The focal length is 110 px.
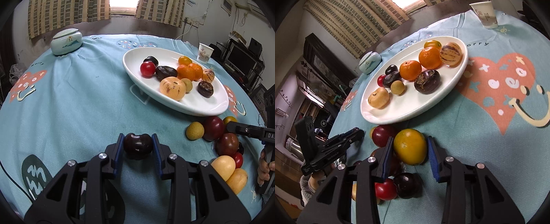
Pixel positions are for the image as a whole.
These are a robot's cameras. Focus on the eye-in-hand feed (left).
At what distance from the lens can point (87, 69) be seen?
212 mm

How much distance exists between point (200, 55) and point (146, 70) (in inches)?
13.70

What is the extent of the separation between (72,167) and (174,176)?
0.073 meters

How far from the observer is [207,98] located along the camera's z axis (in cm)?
19.5

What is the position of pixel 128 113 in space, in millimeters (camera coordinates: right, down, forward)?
(-13, 6, 151)

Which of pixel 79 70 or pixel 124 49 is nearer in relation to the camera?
pixel 79 70

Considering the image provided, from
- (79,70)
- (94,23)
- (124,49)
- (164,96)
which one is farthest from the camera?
(94,23)

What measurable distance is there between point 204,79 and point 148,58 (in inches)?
6.15

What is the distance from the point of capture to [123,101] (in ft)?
0.539

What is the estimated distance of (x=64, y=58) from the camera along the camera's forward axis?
0.251 metres

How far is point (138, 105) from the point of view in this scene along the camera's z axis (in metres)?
0.162

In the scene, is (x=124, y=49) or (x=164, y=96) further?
(x=124, y=49)

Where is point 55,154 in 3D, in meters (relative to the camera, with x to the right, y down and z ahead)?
(-0.101, 0.056, 0.092)

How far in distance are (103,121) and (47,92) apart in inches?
5.69

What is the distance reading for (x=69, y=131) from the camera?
116mm

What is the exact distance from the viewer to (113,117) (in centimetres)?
14.2

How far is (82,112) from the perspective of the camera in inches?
5.46
